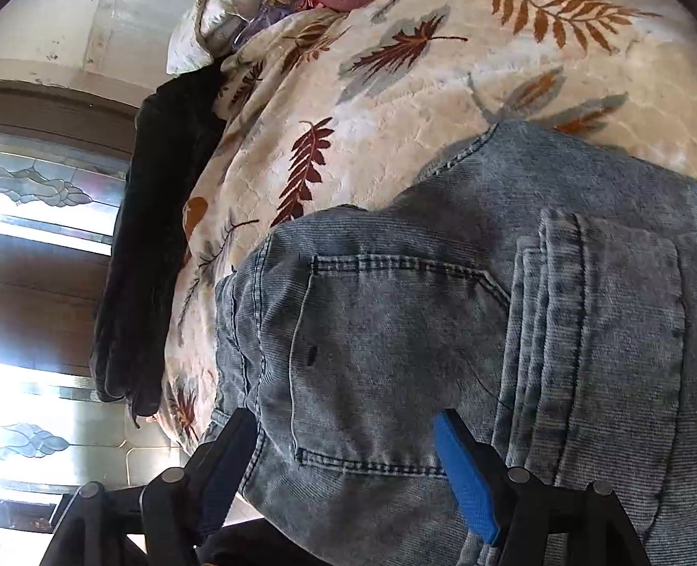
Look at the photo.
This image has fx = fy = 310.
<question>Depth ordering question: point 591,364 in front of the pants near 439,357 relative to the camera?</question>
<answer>Yes</answer>
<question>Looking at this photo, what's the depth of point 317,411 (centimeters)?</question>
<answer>Roughly 14.5 centimeters</answer>
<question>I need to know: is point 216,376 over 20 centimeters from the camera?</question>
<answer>Yes</answer>
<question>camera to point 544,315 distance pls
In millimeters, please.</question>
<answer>Roughly 102 millimeters</answer>
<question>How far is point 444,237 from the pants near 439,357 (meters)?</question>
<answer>Roughly 0.058 meters</answer>
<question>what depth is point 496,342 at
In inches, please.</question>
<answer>Roughly 4.9 inches</answer>
